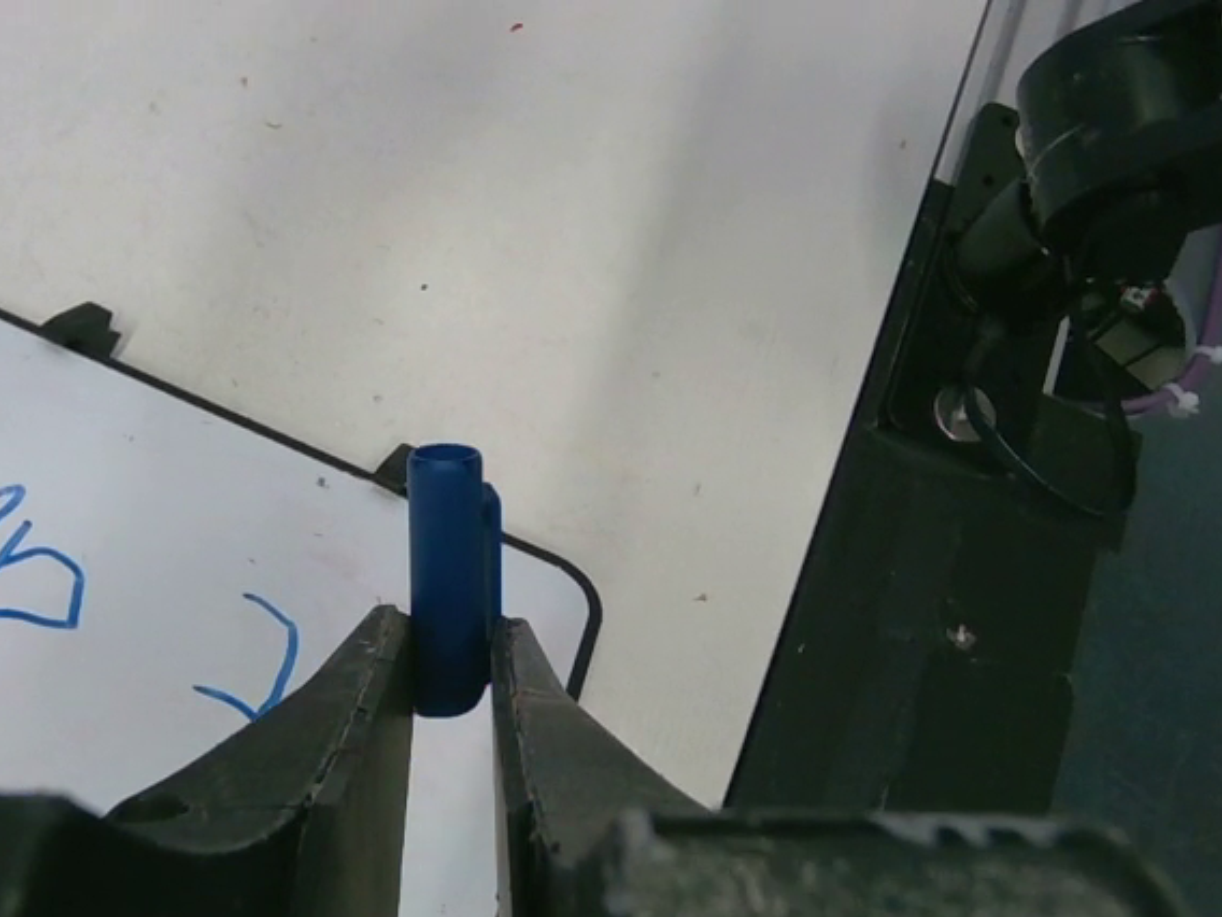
<question>Camera-to-blue marker cap @ (x=452, y=504) range, in m? A rough figure will do. Tell me briefly.</question>
<answer>About 0.14 metres.</answer>
<question>How long is the blue marker cap @ (x=452, y=504) in reality, in m? A rough figure will do. Tell me briefly.</question>
<answer>It comes to about 0.04 metres.</answer>
